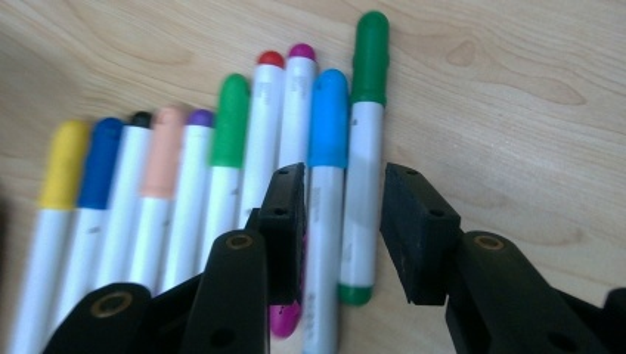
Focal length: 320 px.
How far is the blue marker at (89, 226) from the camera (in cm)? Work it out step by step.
Real size ≈ 1.3 cm
Endpoints: (74, 223), (100, 229)
Apparent size = √((100 − 74)² + (229 − 223)²) = 27 px
Depth = focal length × real size ÷ apparent size = 320 × 1.3 ÷ 27 = 15.4 cm
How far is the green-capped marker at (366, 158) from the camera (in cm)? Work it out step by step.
Real size ≈ 1.4 cm
Endpoints: (348, 157), (379, 159)
Apparent size = √((379 − 348)² + (159 − 157)²) = 31 px
Depth = focal length × real size ÷ apparent size = 320 × 1.4 ÷ 31 = 14.5 cm
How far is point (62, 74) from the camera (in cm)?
18.6
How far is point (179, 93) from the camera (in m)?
0.174
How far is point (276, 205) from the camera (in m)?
0.080
